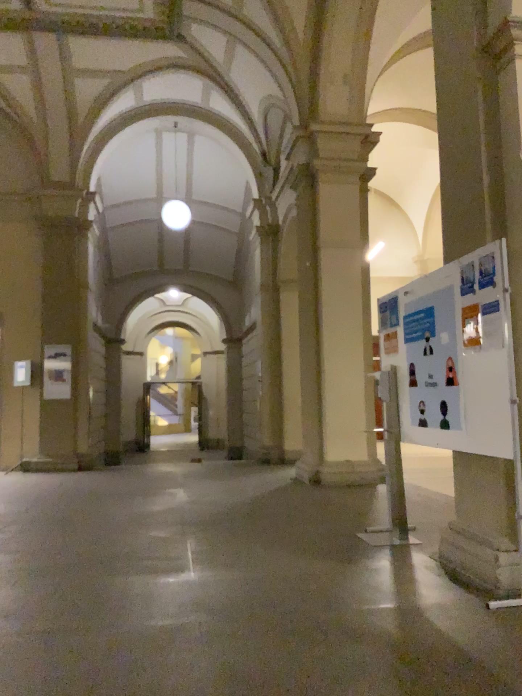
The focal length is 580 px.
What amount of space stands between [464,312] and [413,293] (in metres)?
0.76

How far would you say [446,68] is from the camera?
395 cm

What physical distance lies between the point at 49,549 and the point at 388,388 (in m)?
2.92

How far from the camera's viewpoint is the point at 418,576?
348cm

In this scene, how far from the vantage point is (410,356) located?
435 cm

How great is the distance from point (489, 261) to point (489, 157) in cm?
66

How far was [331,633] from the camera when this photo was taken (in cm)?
267

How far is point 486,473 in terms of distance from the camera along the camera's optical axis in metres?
3.52

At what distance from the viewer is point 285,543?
4305mm

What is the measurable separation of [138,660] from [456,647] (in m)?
1.37

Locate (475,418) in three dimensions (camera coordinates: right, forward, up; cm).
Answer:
(132, 354, -48)

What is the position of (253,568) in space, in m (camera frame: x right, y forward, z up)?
(-0.04, 3.70, -1.45)

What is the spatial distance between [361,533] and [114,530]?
2.01 meters

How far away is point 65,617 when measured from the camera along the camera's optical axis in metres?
2.94

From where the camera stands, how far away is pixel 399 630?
2.69 meters

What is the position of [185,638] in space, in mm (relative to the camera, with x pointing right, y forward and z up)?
(-342, 2646, -1360)

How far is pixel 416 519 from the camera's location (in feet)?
16.1
